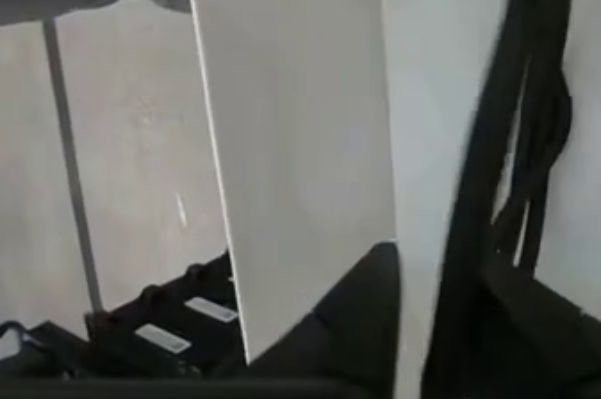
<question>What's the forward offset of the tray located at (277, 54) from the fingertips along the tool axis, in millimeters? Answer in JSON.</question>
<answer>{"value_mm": 68}</answer>
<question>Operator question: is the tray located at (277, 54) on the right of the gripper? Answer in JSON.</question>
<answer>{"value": false}</answer>
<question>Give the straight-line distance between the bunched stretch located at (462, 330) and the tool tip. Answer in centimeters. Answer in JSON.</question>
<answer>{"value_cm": 2.2}</answer>
